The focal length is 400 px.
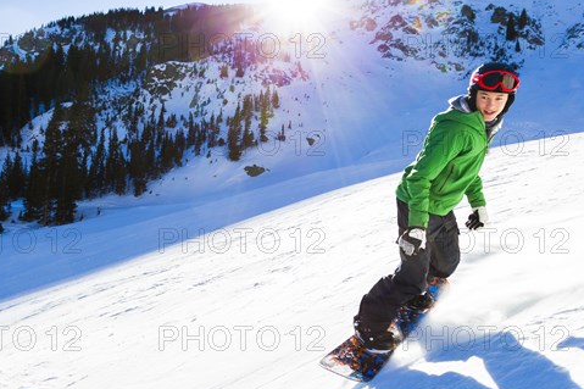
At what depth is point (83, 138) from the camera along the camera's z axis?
58.1 m

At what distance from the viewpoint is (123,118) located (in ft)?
203

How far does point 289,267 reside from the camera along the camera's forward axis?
21.0ft

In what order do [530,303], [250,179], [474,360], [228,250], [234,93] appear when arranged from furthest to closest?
[234,93]
[250,179]
[228,250]
[530,303]
[474,360]

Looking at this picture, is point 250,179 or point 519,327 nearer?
point 519,327

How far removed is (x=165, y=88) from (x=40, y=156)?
2121 cm

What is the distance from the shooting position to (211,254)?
9.44 m

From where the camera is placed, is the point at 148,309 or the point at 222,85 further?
the point at 222,85

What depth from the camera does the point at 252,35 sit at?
72296mm

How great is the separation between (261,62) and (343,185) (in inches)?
1903

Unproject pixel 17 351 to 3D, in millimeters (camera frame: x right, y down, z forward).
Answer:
(-3931, 2246, 5673)

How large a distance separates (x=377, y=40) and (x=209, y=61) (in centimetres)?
2763

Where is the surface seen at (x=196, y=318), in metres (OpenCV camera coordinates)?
(-1.23, 1.60, 5.18)

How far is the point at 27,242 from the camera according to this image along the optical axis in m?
21.0

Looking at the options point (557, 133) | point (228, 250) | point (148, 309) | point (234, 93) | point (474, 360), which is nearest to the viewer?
point (474, 360)

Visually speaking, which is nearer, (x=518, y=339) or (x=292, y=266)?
(x=518, y=339)

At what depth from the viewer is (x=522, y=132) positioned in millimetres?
27379

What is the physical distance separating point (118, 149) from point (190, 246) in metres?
47.7

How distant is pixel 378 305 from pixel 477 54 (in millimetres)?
60040

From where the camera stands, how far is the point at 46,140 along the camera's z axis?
57478 mm

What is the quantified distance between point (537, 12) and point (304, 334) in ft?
220

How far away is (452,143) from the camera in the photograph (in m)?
2.83

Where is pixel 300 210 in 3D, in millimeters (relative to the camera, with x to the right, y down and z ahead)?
(264, 497, 12915)
